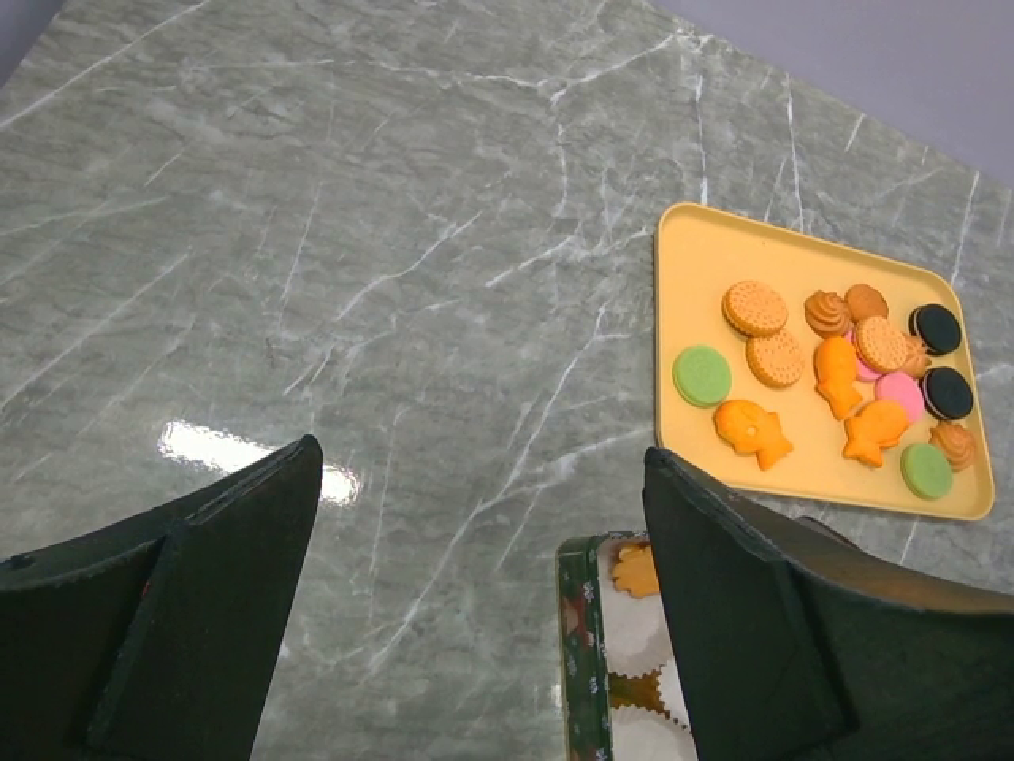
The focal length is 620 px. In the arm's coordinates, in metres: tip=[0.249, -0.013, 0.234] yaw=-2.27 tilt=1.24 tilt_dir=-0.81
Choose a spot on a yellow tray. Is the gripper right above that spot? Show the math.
Yellow tray: pixel (709, 249)
Where the gripper would land: (366, 541)
Offset right in the image: about 0.246 m
Offset up in the image: about 0.237 m
Image right, in the arm's axes = (cos(yaw), sin(yaw)) = (cos(-2.27), sin(-2.27)) = (-0.644, -0.765)
Image up, in the arm's axes = (-sin(yaw), cos(yaw)) = (0.765, -0.644)
Move = offset right * image right + offset up * image up = 0.246 * (-0.644, -0.765) + 0.237 * (0.765, -0.644) = (0.023, -0.341) m
New position = tip + move = (0.249, -0.013) + (0.023, -0.341) = (0.272, -0.354) m
Distance to move = sqrt(0.023^2 + (-0.341)^2) = 0.342 m
Lined up (within 0.02 m)? 0.342 >= 0.02, so no
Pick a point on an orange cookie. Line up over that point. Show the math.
Orange cookie: pixel (754, 309)
Where the gripper would land: (366, 541)
Offset right in the image: about 0.268 m
Offset up in the image: about 0.180 m
Image right, in the arm's axes = (cos(yaw), sin(yaw)) = (cos(-2.27), sin(-2.27)) = (-0.644, -0.765)
Image up, in the arm's axes = (-sin(yaw), cos(yaw)) = (0.765, -0.644)
Move = offset right * image right + offset up * image up = 0.268 * (-0.644, -0.765) + 0.180 * (0.765, -0.644) = (-0.035, -0.321) m
New position = tip + move = (0.249, -0.013) + (-0.035, -0.321) = (0.214, -0.334) m
Distance to move = sqrt((-0.035)^2 + (-0.321)^2) = 0.323 m
Lined up before moving (within 0.02 m)? 0.323 >= 0.02, so no
